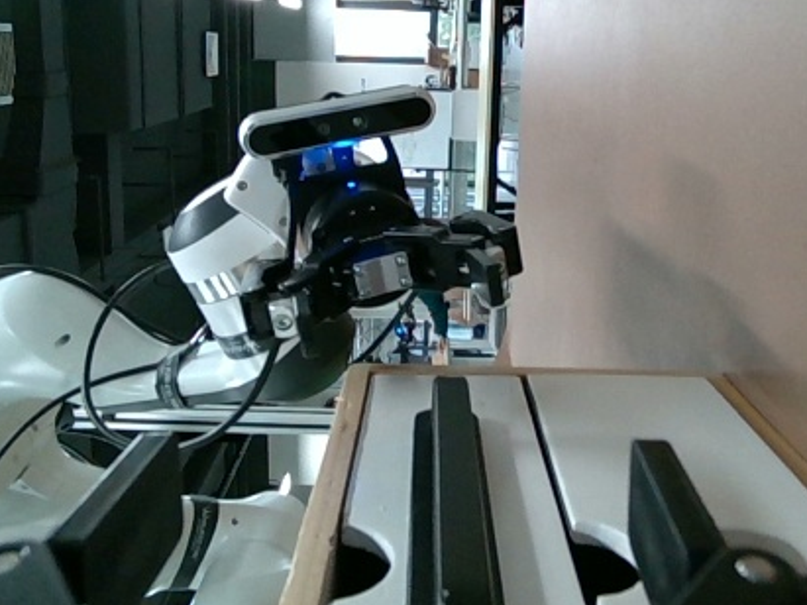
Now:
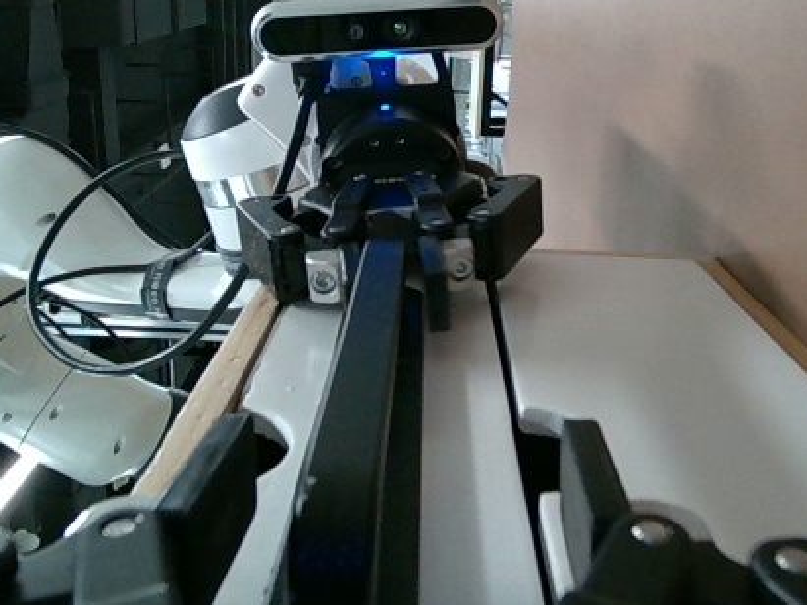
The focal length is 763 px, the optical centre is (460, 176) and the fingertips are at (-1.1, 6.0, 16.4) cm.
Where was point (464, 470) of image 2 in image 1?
[534, 572]
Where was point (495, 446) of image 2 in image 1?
[555, 557]
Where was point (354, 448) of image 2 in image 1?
[472, 564]
